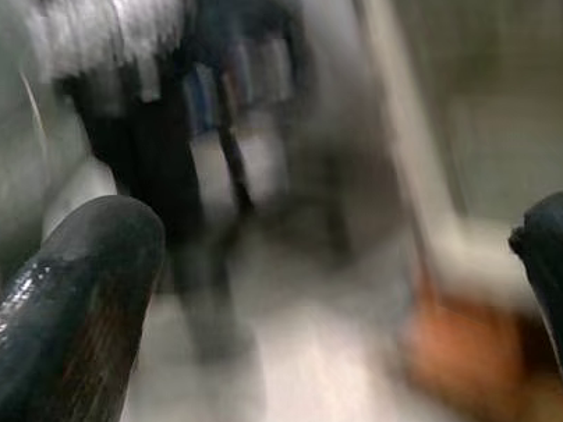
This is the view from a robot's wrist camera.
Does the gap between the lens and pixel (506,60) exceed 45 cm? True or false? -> True
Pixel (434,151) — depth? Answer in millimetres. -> 900 mm
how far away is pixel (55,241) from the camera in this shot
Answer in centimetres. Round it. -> 8 cm
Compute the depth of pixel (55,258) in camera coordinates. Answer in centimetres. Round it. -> 7 cm
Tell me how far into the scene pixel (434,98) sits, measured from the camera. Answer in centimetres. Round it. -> 88 cm
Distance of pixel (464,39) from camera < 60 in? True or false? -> True
